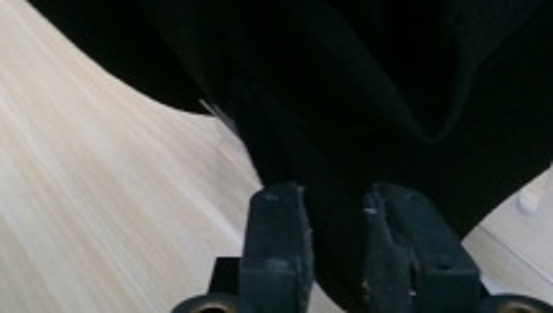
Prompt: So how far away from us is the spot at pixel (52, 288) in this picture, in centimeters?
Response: Roughly 26.1cm from the viewpoint.

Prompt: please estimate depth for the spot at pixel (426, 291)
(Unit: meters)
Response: Maybe 0.075m.

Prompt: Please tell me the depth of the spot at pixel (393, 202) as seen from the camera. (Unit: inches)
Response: Somewhere near 3.8in.

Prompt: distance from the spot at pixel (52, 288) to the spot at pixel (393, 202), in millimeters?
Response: I'd say 215mm.

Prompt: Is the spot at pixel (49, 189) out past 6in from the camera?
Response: Yes.

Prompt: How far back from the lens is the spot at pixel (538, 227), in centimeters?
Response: Somewhere near 24.9cm.

